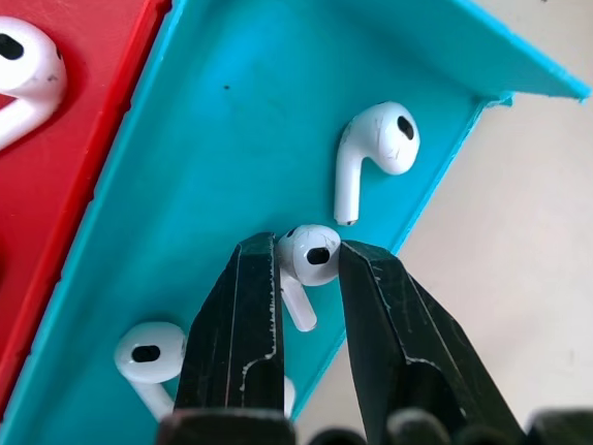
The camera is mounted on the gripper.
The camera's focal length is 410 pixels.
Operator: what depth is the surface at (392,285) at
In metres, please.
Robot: Around 0.076 m.
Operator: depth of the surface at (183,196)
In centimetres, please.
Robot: About 9.5 cm from the camera.
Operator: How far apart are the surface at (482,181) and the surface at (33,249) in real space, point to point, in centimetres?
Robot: My estimate is 11.3 cm.
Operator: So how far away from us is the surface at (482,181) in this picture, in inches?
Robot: Maybe 4.4 in.
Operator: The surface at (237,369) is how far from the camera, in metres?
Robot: The camera is 0.057 m from the surface at (237,369).
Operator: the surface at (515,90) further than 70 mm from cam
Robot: yes
